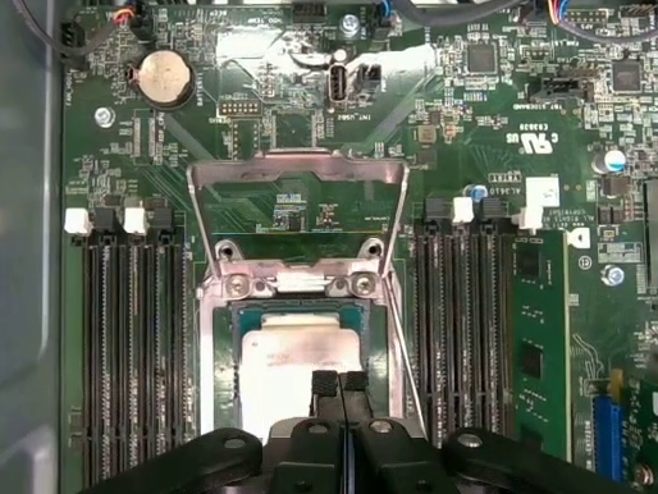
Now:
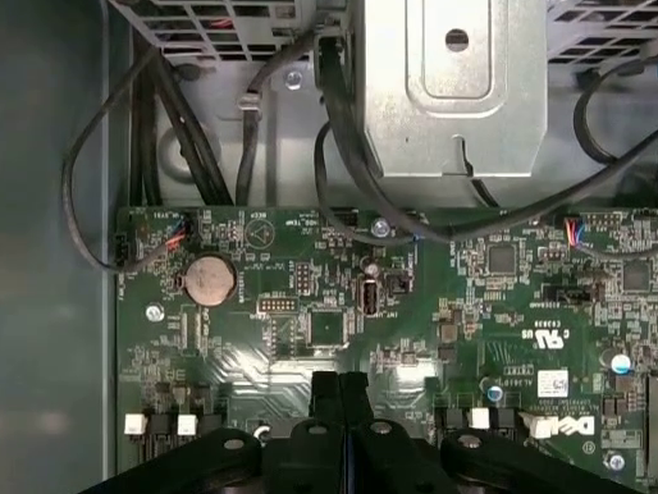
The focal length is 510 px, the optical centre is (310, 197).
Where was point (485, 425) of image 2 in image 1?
[469, 218]
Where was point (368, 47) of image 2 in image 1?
out of view
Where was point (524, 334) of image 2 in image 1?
[509, 138]
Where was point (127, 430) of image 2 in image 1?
[69, 229]
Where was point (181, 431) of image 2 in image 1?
[128, 228]
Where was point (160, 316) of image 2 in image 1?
[111, 121]
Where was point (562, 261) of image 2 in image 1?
[546, 60]
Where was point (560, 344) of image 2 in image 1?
[548, 149]
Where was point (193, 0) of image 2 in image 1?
out of view
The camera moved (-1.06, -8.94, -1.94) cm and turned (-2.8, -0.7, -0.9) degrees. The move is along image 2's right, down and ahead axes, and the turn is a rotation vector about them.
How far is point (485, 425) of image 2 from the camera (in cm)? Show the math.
In image 1: (469, 218)
Lens distortion: small
With the camera's turn undone = (469, 218) rotated by (2.8, 0.7, 0.9) degrees = (476, 196)
Shift in y = 196 - 425 = -229 px
Pixels from centre = 196 - 197 = -1 px
Depth = (focal length * move down - pixels from centre * move ahead) / shift = (510 * (-8.94) - (-1) * (-1.94)) / (-229) = (-4559.4 - 1.94) / (-229) = -4561.34 / (-229) = 19.9 cm
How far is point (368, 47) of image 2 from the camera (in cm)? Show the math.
In image 1: out of view, so can't triangulate
Depth ≈ 13.2 cm
